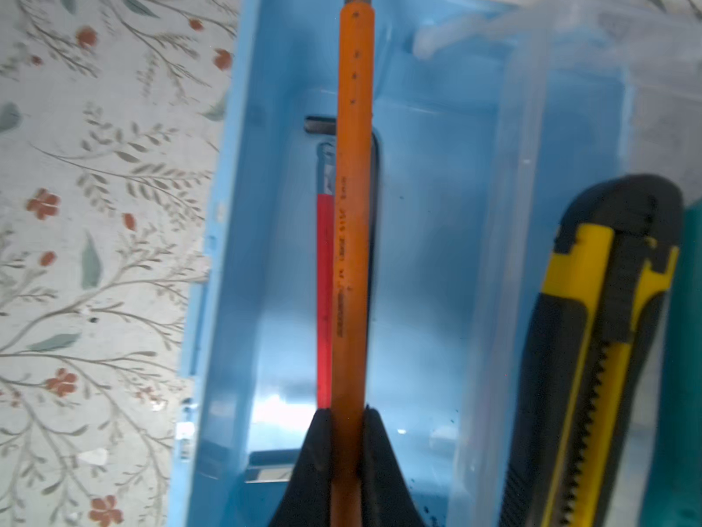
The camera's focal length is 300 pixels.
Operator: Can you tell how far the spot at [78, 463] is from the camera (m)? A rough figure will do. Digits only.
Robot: 0.17
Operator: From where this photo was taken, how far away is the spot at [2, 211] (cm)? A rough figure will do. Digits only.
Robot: 16
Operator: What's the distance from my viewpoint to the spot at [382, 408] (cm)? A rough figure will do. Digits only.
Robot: 18
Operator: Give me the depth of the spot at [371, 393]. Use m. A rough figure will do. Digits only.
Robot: 0.18
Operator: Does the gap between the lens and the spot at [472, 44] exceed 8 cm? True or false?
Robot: True.
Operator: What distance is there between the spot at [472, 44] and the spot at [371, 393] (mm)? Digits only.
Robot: 175
